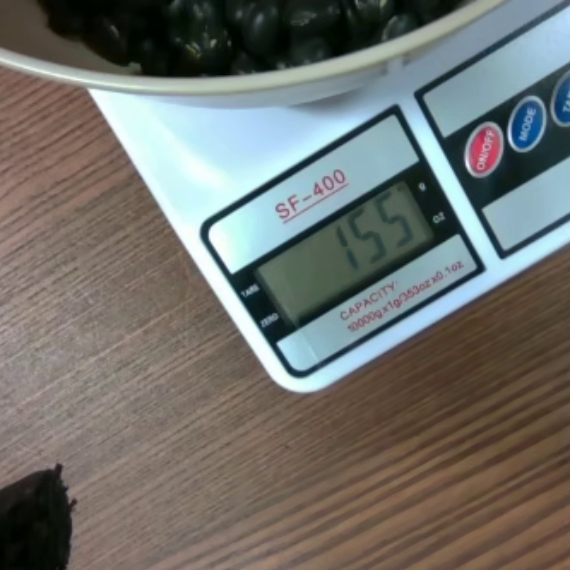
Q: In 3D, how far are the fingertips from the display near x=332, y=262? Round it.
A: 8 cm.
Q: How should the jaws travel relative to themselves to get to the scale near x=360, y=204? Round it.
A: The move is 1 cm right, 3 cm up and 9 cm forward.
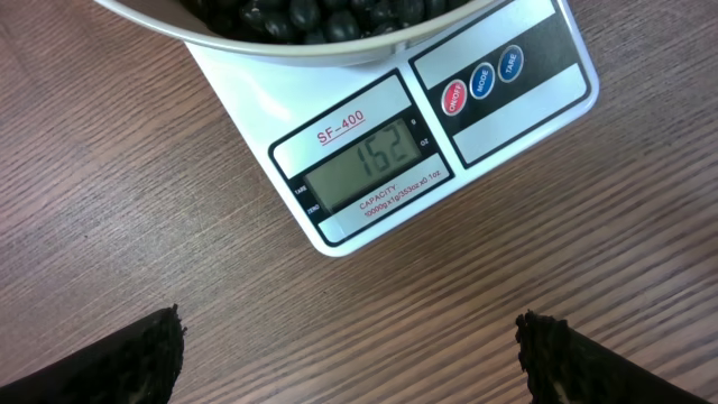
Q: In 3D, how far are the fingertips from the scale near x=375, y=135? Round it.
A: 9 cm.
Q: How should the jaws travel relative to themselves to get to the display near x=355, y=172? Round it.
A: The move is 0 cm left, 1 cm up and 8 cm forward.
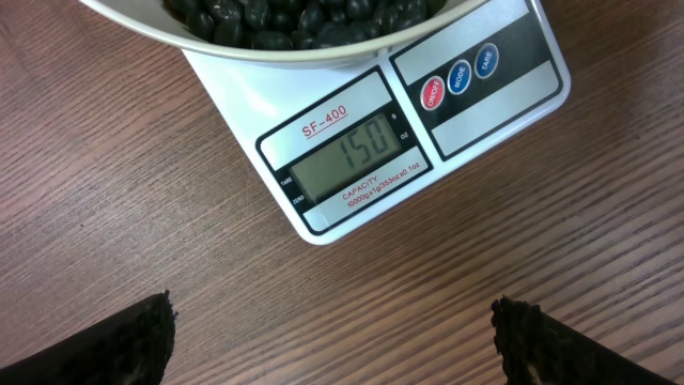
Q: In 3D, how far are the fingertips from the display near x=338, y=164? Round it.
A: 8 cm.
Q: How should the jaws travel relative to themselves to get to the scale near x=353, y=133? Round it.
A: The move is 1 cm right, 3 cm up and 9 cm forward.
